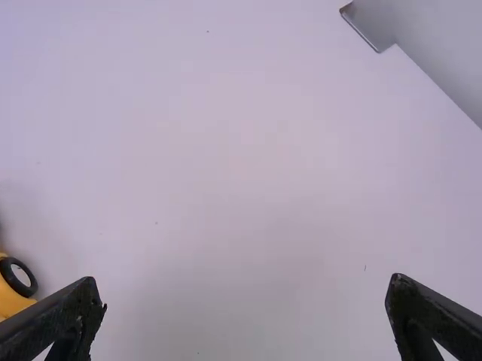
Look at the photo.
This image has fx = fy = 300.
### How far must the fingertips go to be at the dark wheel seen at (17, 274)?
14.8 cm.

